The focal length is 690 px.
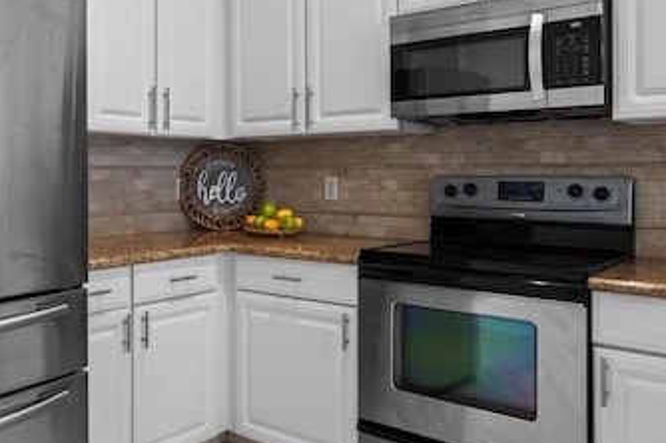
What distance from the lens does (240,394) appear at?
2.80 meters

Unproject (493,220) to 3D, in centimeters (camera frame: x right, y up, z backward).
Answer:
(59, 1, -267)

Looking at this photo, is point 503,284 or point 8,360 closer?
point 8,360

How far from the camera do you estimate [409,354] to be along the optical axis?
7.70ft

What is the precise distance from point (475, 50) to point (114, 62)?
52.6 inches

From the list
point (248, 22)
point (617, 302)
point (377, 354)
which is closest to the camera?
point (617, 302)

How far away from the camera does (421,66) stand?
98.2 inches

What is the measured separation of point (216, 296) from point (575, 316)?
4.38 feet

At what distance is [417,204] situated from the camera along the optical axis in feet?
9.58

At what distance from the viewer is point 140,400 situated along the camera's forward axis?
2.45 meters

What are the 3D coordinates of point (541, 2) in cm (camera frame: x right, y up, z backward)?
(65, 70, -223)

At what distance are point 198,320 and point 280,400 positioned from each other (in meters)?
0.43

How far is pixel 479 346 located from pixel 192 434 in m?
1.18

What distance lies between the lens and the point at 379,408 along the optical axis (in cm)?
242

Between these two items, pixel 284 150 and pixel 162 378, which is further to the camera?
pixel 284 150

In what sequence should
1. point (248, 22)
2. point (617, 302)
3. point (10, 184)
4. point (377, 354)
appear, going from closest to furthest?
point (10, 184) → point (617, 302) → point (377, 354) → point (248, 22)

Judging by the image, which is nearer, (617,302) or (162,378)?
(617,302)

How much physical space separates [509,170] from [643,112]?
602mm

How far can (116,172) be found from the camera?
294cm

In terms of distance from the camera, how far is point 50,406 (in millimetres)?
1808

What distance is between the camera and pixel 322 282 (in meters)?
2.54

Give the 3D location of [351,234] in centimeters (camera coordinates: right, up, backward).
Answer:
(8, -5, -313)

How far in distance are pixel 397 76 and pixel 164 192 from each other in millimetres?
1262
